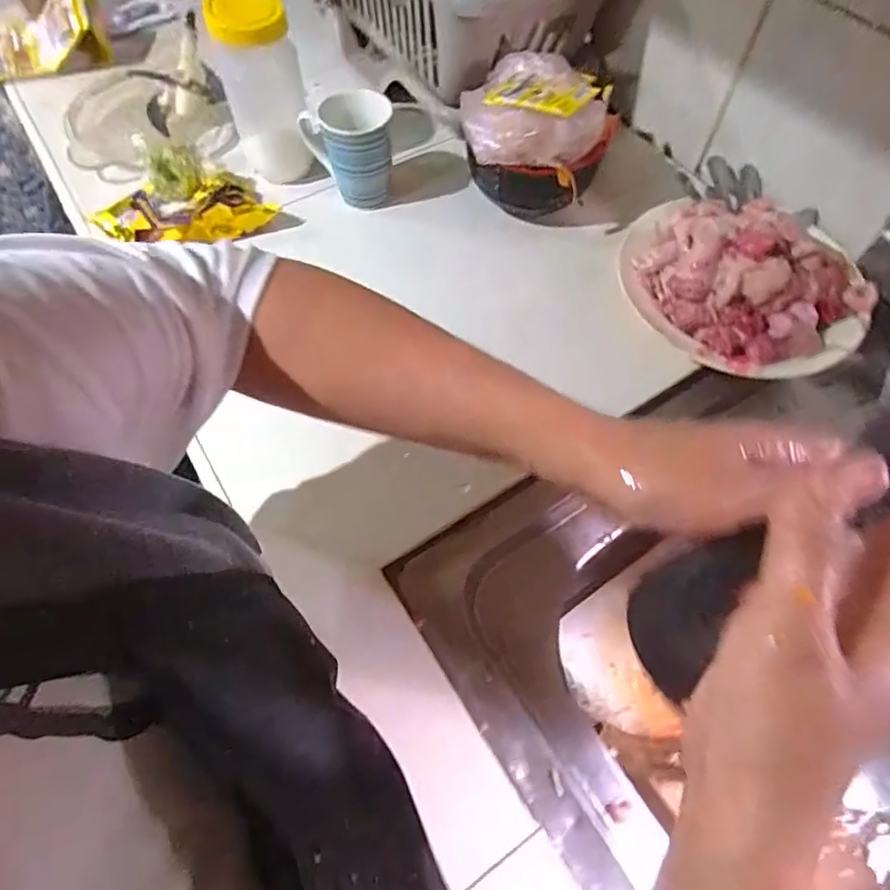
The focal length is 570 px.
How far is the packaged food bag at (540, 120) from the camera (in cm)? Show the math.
Edges: (458, 108), (607, 108)
Actual size ≈ 14.0 cm
Size in pixels = 607 − 458 = 149 px
Distance from the camera = focal length × actual size / size in pixels = 570 × 14.0 / 149 = 53.6 cm
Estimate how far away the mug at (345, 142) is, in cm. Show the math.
Edges: (359, 88), (359, 209)
Actual size ≈ 12.5 cm
Size in pixels = 209 − 88 = 121 px
Distance from the camera = focal length × actual size / size in pixels = 570 × 12.5 / 121 = 58.9 cm
